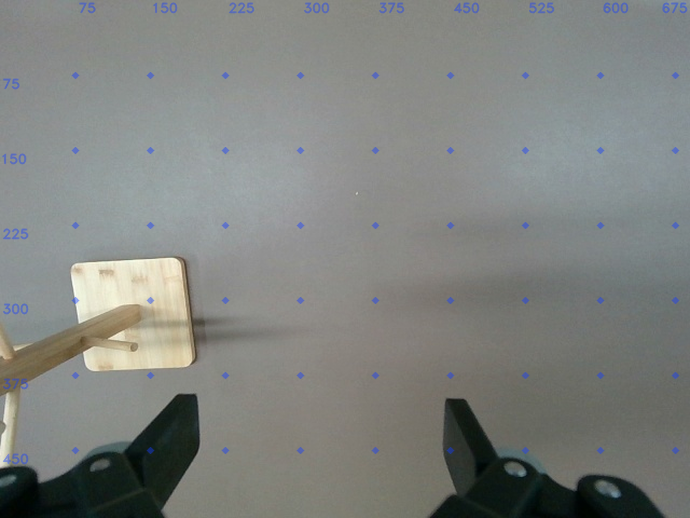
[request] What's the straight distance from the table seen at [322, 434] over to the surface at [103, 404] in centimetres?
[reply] 33.4
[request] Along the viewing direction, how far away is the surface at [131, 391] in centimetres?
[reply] 62.2
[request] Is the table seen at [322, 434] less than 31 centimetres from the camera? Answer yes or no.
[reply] no
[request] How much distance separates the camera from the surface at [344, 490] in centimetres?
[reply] 63.6
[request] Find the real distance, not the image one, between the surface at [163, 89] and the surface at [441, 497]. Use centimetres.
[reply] 71.2
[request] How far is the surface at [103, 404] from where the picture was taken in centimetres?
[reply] 62.6
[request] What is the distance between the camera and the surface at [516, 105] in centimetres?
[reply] 55.1
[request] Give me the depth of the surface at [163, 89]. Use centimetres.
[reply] 55.9
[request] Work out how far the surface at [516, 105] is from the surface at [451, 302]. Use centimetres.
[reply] 27.9
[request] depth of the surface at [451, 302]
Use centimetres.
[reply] 59.1
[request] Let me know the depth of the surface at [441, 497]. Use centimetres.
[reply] 63.3
